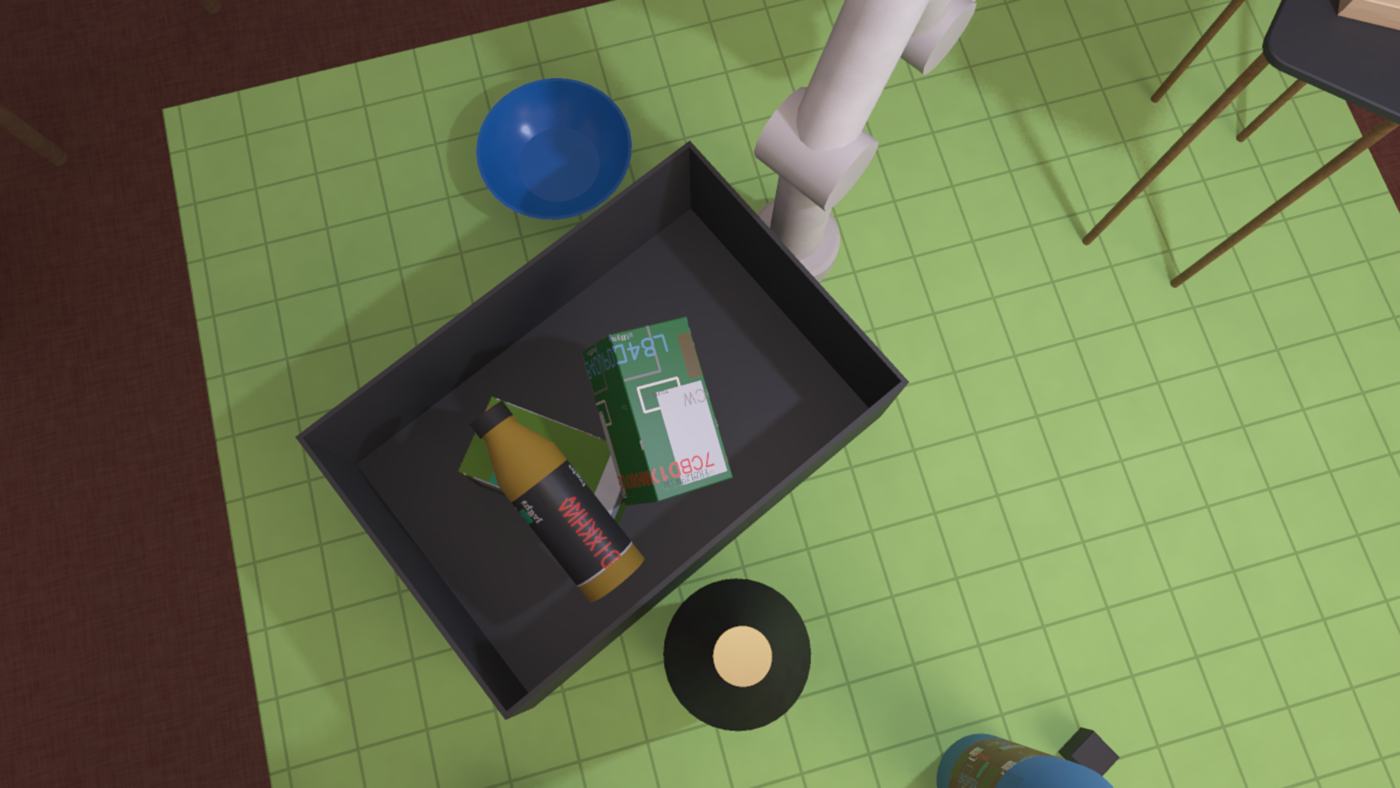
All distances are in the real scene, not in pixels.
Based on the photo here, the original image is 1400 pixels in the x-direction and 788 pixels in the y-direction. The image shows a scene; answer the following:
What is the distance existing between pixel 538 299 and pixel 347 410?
18.0cm

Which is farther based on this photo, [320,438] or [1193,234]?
[1193,234]

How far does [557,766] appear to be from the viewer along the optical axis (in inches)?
30.93

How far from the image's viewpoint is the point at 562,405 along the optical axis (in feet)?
2.801

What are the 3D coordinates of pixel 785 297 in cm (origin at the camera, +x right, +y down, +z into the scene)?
(7.3, -8.3, 83.9)

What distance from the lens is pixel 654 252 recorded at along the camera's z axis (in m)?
0.888

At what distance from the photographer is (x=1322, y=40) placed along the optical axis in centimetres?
58.4

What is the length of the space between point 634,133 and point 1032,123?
374 millimetres

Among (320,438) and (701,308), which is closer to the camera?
(320,438)

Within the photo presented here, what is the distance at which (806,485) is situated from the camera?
2.755ft

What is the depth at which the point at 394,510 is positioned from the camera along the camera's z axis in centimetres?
83.2

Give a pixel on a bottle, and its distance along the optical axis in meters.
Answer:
(737,654), 0.506 meters

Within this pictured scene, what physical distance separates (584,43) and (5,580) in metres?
1.302

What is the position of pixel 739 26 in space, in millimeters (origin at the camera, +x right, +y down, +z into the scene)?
(38, -355, 946)

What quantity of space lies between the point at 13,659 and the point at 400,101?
1181 millimetres

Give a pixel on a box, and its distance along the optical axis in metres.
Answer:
(656,412), 0.703 metres

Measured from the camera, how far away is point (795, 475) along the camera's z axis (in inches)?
28.37

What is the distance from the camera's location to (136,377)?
5.286 feet

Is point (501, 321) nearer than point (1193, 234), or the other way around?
point (501, 321)
